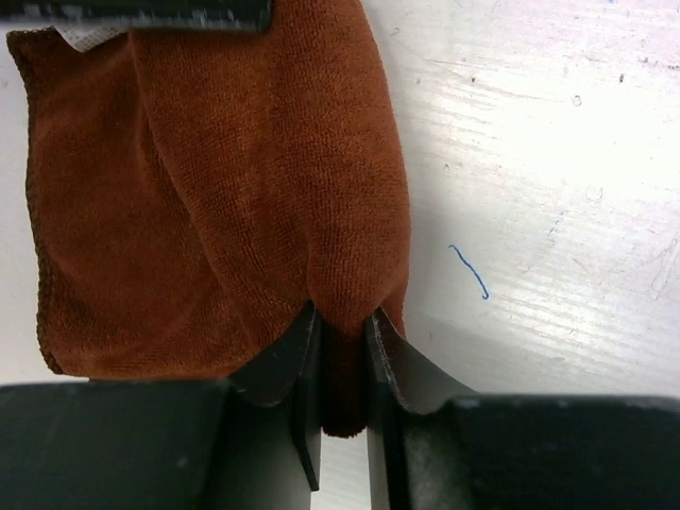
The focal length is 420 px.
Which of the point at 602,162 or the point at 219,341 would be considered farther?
the point at 219,341

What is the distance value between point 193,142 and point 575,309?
0.147 metres

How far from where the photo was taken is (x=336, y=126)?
0.127 m

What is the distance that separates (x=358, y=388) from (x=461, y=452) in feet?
0.280

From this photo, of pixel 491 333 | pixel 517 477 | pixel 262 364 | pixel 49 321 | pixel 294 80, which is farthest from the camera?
pixel 49 321

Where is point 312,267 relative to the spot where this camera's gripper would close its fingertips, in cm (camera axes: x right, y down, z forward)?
(-0.9, -1.6, -2.2)

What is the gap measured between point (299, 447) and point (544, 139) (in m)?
0.124

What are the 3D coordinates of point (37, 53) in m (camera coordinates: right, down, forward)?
(-0.128, -0.086, 0.170)

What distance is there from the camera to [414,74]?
0.147 meters

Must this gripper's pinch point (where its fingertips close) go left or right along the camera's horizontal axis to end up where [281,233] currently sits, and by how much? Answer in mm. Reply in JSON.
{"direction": "left", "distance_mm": 21}

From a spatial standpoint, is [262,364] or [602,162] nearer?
[262,364]

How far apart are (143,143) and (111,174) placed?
2.3 centimetres

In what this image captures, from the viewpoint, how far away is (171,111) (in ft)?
0.472

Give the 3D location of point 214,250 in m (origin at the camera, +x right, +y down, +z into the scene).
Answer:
(-0.047, -0.004, 0.147)

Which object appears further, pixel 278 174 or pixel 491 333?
pixel 491 333

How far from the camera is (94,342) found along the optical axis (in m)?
0.174

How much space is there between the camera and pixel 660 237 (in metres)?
0.138

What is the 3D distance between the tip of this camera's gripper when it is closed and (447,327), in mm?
41

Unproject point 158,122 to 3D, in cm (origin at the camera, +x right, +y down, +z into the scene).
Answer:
(-6.6, -4.9, 14.5)

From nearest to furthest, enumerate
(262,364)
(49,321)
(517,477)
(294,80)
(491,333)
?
(517,477) < (262,364) < (294,80) < (491,333) < (49,321)

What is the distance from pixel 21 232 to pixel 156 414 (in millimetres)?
221

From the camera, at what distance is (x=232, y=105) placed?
140 millimetres

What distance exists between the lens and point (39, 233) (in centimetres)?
17.8

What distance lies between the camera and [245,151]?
0.461ft

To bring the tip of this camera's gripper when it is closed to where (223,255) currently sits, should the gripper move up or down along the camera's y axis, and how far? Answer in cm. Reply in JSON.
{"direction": "up", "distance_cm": 2.0}

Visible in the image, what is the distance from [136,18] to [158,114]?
0.140 ft

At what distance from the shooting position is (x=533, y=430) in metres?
0.031
